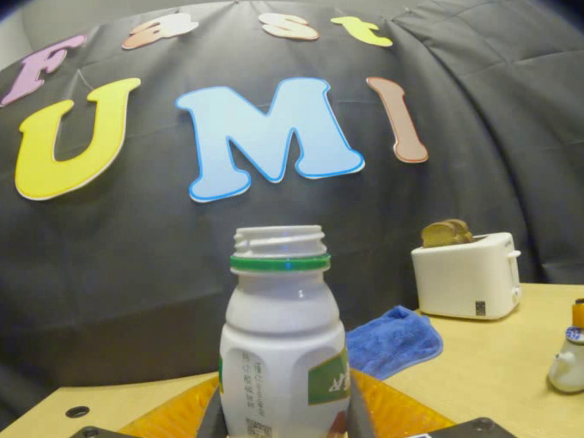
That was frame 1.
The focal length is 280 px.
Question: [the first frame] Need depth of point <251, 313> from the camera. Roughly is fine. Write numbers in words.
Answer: Ninety millimetres.

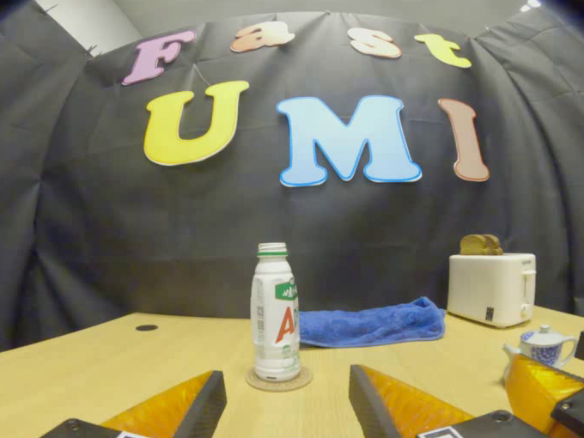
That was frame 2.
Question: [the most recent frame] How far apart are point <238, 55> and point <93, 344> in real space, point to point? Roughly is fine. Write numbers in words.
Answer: One thousand sixty-nine millimetres.

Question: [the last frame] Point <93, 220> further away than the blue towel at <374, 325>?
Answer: Yes.

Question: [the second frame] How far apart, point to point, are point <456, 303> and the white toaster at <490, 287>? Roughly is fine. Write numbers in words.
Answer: One hundred forty millimetres.

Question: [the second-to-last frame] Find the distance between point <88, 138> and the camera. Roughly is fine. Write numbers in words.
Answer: Four hundred seventy-three millimetres.

